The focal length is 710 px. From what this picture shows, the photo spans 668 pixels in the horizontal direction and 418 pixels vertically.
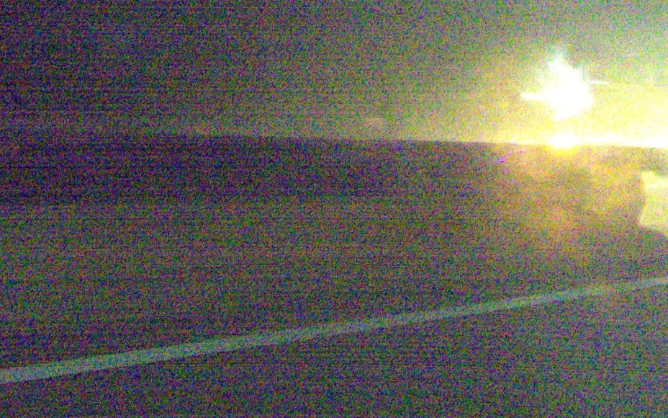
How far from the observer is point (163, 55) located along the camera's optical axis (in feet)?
185

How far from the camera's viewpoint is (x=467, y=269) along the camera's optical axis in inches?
332

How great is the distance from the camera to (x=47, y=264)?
5.67 metres

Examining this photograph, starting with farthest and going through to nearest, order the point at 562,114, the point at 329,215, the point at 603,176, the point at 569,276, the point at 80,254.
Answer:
the point at 562,114, the point at 603,176, the point at 569,276, the point at 329,215, the point at 80,254

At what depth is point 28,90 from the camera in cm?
4093

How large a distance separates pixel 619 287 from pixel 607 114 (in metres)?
31.9

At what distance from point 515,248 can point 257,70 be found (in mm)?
46659

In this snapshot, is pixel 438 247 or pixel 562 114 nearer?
pixel 438 247

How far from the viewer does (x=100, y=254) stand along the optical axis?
5.99m

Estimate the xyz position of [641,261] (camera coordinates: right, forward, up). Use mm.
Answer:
(4101, 10110, -650)

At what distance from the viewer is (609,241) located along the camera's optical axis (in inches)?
402

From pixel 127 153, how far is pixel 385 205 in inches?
114

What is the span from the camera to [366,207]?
769 centimetres

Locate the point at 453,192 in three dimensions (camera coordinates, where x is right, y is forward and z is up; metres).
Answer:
(1.39, 8.51, 0.20)

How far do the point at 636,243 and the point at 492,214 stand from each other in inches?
112

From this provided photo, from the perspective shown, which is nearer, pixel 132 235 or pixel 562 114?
pixel 132 235

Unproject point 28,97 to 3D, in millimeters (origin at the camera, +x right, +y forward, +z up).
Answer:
(-18452, 40864, 6388)

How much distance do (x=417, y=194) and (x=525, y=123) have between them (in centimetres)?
3001

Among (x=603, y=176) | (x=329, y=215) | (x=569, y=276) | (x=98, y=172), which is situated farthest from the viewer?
(x=603, y=176)

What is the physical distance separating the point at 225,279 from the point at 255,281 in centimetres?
29

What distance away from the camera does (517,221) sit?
30.4 ft

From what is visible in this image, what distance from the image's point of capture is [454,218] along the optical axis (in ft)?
28.1

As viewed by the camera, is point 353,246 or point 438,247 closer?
point 353,246
